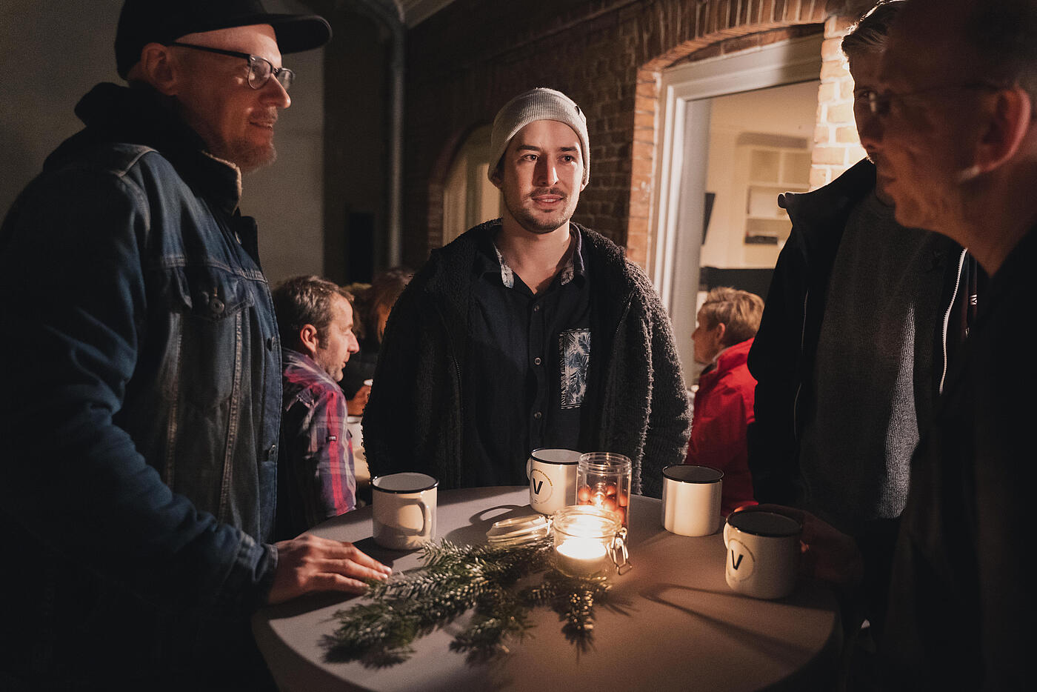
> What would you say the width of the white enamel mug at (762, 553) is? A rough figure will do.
0.08 m
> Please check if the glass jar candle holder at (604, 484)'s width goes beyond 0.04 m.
yep
